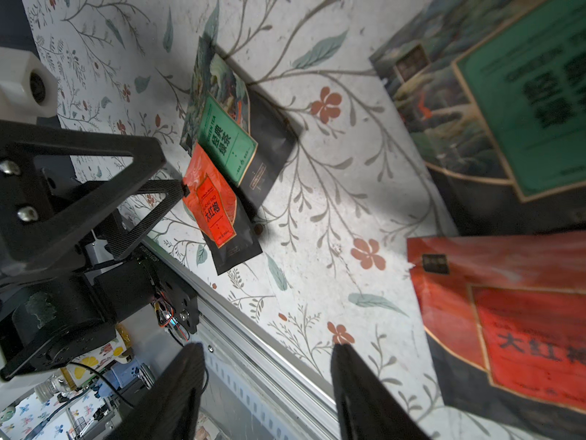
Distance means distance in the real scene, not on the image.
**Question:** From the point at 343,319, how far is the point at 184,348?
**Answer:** 107 millimetres.

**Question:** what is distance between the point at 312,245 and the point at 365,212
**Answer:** 41 millimetres.

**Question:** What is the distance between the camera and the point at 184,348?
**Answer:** 81 millimetres.

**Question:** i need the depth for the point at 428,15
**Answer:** 88 millimetres.

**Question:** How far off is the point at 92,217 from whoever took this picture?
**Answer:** 110 millimetres.

